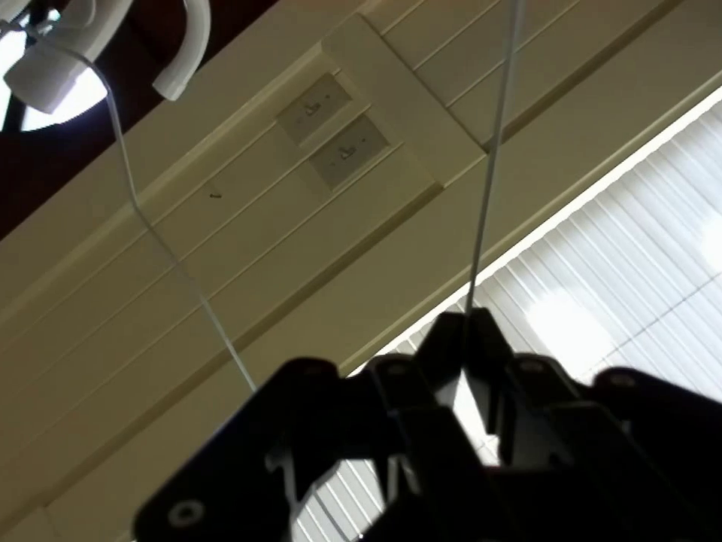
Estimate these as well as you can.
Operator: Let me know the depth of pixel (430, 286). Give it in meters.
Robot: Maybe 0.786 meters.
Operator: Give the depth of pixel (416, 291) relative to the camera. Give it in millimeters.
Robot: That's 790 millimeters.
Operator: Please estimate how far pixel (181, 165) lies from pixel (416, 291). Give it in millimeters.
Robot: Straight line: 458 millimeters.
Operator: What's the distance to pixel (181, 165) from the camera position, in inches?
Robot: Pixel (181, 165) sits about 36.8 inches away.
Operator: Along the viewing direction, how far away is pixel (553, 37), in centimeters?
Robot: I'd say 80.8 centimeters.
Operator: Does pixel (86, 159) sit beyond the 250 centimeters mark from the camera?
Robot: No.
